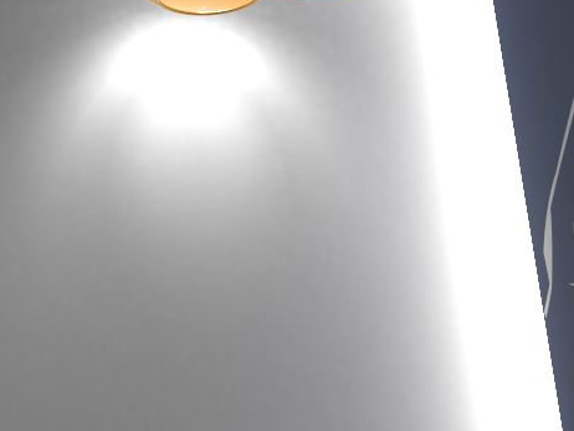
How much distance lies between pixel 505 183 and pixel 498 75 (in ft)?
1.71

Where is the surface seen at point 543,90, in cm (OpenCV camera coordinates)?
(103, -51, 438)

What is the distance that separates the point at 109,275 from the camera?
4714 mm

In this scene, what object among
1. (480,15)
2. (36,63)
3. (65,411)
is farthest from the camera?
(480,15)

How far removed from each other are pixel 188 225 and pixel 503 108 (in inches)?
61.4

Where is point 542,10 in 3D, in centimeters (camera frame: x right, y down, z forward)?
(101, -81, 433)

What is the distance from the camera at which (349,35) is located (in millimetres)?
5090

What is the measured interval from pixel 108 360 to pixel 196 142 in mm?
1013

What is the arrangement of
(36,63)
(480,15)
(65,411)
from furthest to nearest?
1. (480,15)
2. (36,63)
3. (65,411)

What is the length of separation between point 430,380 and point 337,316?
0.50 m

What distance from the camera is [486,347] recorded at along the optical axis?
4.84 meters

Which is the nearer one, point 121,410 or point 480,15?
point 121,410

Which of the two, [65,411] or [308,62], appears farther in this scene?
[308,62]

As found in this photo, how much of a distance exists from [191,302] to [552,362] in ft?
5.07

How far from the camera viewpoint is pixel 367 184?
4.94 metres

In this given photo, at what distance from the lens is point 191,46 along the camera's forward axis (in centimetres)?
498

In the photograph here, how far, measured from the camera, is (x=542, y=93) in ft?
14.4

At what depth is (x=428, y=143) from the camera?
5018 millimetres

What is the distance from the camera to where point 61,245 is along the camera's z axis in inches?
186

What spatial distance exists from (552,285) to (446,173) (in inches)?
31.8

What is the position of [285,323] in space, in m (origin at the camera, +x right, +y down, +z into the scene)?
(-0.01, 0.47, 4.75)

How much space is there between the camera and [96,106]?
16.0 feet
